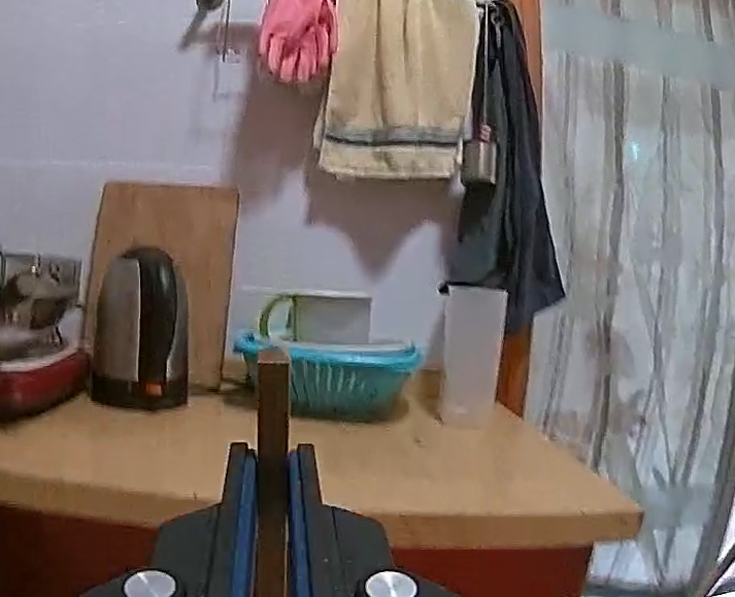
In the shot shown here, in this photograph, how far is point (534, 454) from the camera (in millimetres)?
829

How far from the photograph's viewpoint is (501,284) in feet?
3.586

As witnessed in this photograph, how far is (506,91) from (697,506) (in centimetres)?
116.5

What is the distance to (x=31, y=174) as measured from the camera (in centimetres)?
108.3

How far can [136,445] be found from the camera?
0.695m

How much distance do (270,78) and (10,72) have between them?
0.530 metres

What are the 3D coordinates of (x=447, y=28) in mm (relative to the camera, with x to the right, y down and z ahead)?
(158, -487, 1080)

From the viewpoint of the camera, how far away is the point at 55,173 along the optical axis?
42.88 inches

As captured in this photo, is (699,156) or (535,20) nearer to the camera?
(535,20)

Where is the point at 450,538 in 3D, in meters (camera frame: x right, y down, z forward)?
(0.088, 0.236, 0.597)

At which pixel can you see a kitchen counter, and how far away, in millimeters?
(169, 456), 674 millimeters

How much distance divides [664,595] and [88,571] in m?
1.516

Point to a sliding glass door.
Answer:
[686,260]

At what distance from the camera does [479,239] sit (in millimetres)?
1093

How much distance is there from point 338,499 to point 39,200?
85.7 cm

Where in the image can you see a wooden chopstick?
(273, 405)

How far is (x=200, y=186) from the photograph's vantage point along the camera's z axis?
1108mm

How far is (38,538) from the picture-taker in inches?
22.35

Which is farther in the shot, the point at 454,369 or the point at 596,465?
the point at 596,465

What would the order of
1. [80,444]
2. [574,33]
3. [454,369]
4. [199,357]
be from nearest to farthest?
[80,444] < [454,369] < [199,357] < [574,33]
